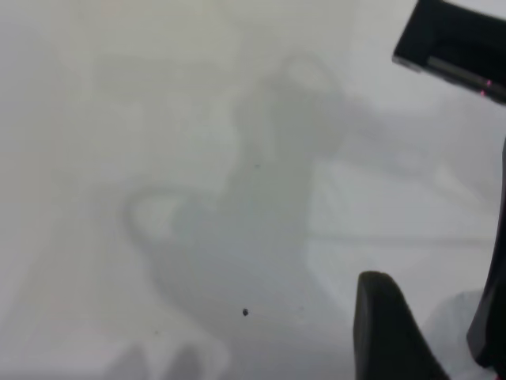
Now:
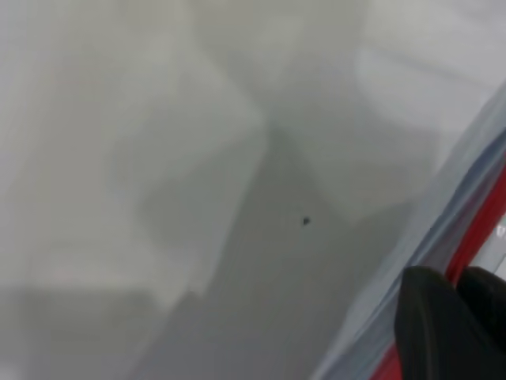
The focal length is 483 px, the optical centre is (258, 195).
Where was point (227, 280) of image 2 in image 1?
out of view
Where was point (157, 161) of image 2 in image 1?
[95, 275]
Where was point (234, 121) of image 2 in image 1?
[171, 231]
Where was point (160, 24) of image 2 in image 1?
[101, 148]
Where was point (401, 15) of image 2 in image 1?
[324, 126]
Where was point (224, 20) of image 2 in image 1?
[162, 139]
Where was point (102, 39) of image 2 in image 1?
[46, 165]
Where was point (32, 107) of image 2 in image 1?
out of view
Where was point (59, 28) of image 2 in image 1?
[5, 157]
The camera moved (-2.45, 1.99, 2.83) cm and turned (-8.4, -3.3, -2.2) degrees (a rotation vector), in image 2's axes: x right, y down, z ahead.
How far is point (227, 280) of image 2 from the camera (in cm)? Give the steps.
Same point in image 1: out of view, so can't triangulate
Depth by eye ≈ 26.5 cm
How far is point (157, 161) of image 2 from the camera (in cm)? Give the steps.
Same point in image 1: (95, 275)
Lens distortion: small
Without the rotation = (95, 275) rotated by (8.4, 3.3, 2.2) degrees = (126, 197)
Disparity in y = 197 - 161 = 36 px
Pixels from centre = 197 - 195 = 2 px
Depth = (focal length × move down - pixels from centre × move ahead) / disparity = (483 × 1.99 - 2 × 2.83) / 36 = (961.17 - 5.66) / 36 = 955.51 / 36 = 26.5 cm
